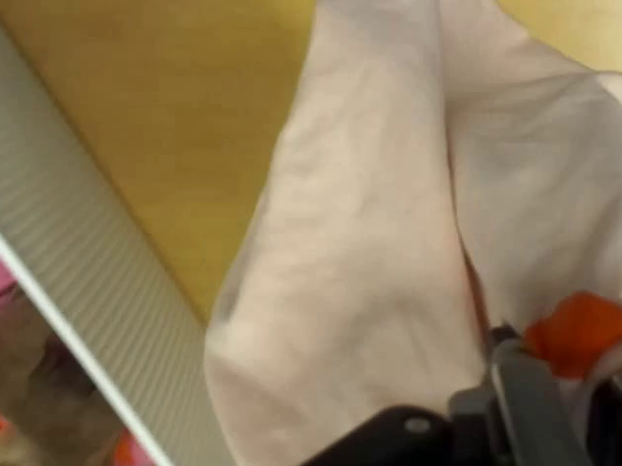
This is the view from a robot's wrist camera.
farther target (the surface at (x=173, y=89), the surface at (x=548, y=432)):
the surface at (x=173, y=89)
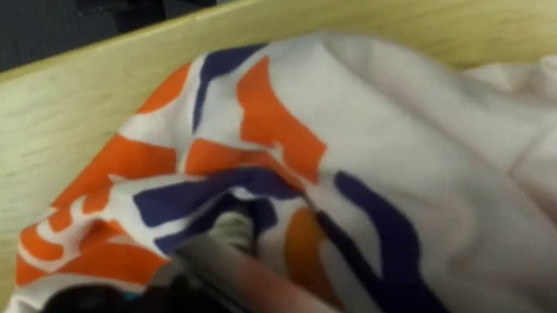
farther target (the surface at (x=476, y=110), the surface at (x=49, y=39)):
the surface at (x=49, y=39)
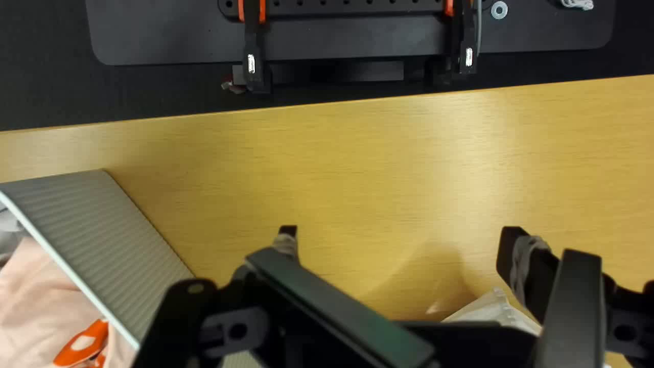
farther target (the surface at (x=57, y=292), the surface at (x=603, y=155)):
the surface at (x=603, y=155)
